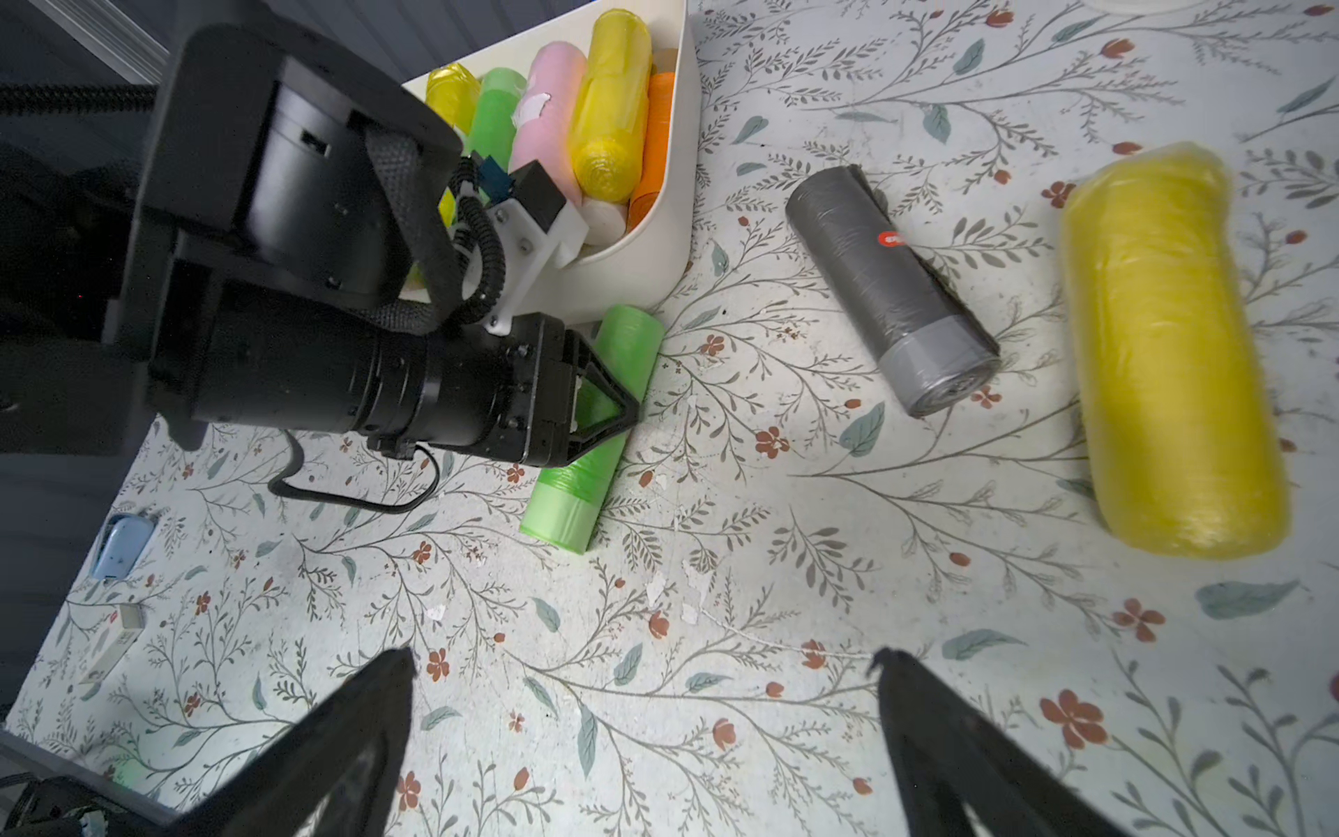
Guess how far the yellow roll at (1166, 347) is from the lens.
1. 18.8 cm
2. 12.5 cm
1
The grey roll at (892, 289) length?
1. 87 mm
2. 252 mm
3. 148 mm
3
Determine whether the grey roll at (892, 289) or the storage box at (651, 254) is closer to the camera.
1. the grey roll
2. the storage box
1
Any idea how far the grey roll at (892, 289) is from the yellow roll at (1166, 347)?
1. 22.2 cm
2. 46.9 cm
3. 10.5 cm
3
